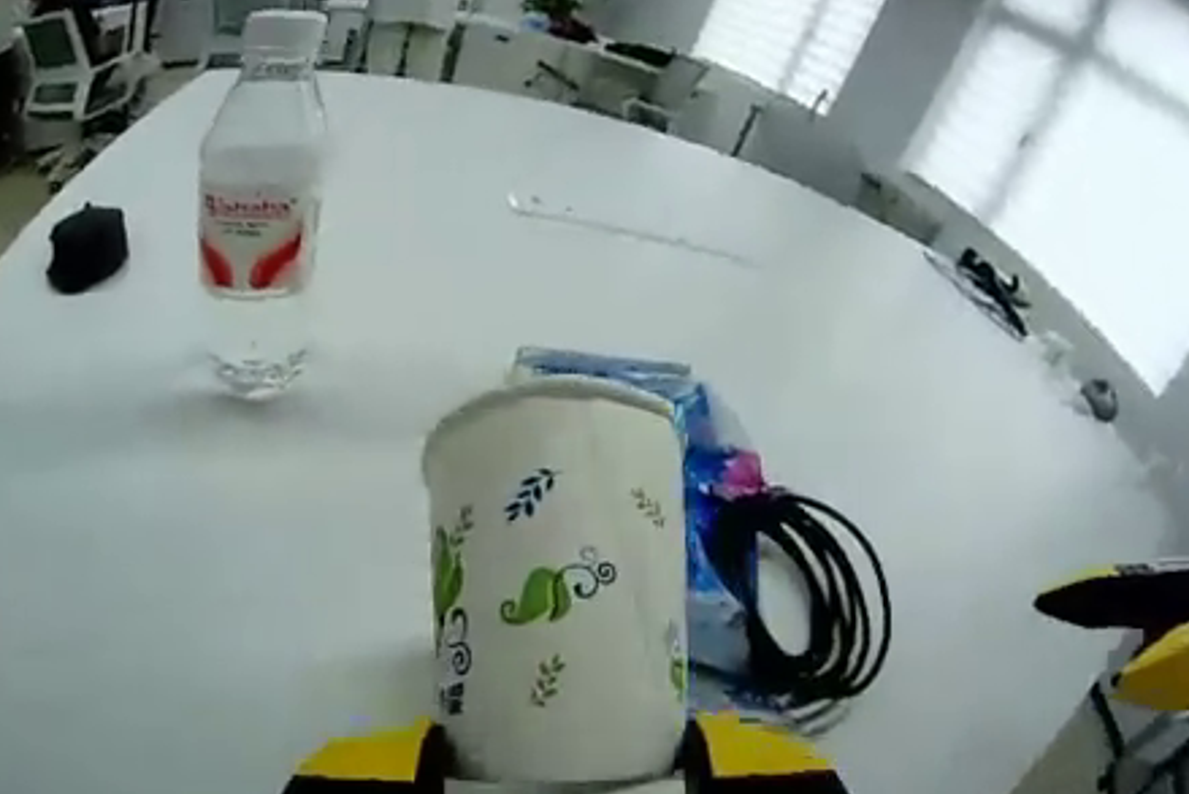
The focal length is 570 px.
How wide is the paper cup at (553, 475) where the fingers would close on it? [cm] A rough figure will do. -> Roughly 5 cm
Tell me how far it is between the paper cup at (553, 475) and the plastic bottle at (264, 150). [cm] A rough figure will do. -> Roughly 17 cm
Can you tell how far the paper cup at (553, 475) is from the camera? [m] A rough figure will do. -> Roughly 0.11 m
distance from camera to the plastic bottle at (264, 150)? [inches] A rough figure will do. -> Roughly 7 in
